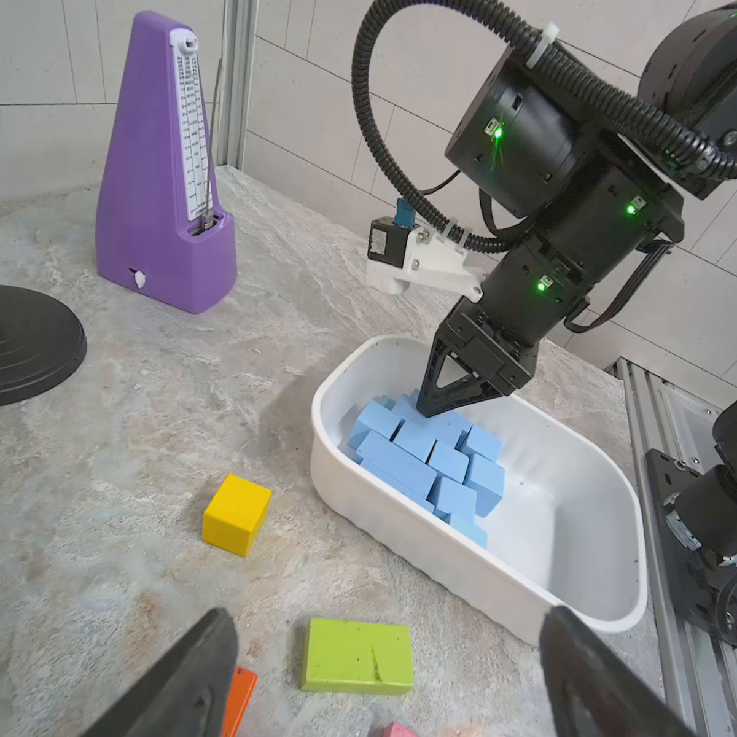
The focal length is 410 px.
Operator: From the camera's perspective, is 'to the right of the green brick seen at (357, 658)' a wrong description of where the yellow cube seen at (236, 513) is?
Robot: yes
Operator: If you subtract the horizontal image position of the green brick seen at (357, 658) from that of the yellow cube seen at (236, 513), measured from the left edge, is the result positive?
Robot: no
